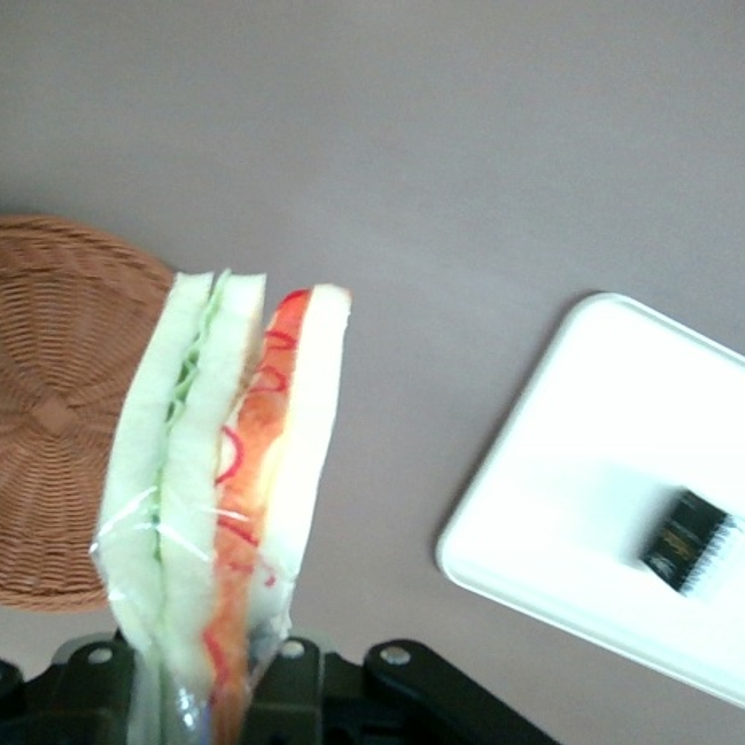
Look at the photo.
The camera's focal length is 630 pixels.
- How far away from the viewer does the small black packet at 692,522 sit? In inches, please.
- 19.3 in
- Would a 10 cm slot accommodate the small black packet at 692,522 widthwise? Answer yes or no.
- Yes
